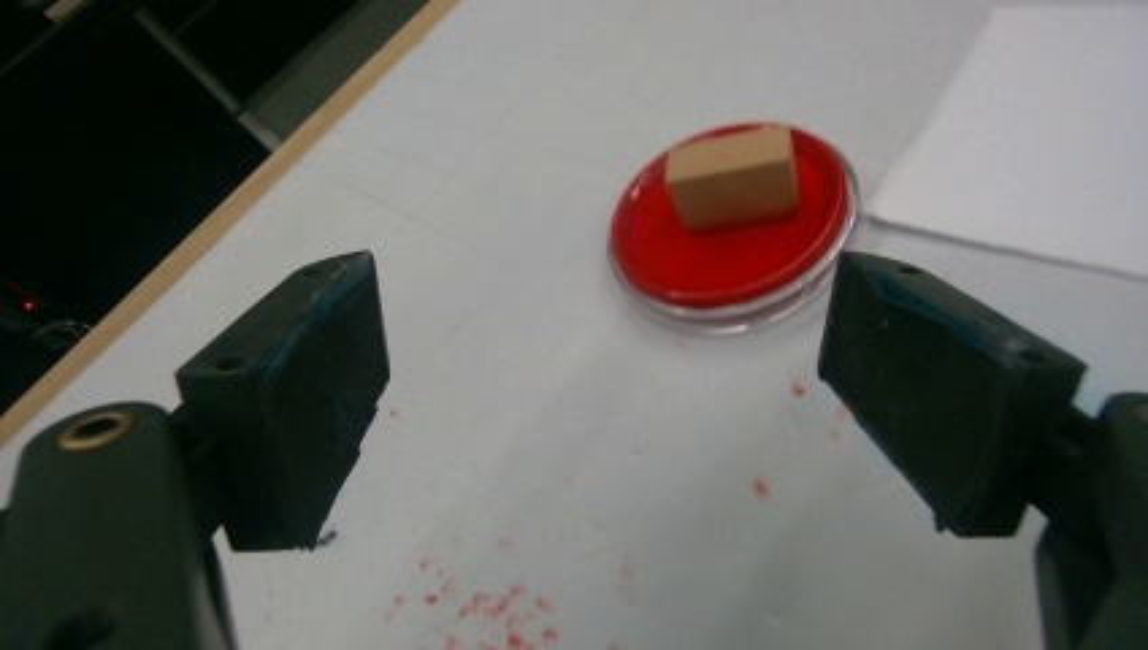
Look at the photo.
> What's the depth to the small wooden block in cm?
Approx. 16.6cm.
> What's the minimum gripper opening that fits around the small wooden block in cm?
Approx. 3.5cm.
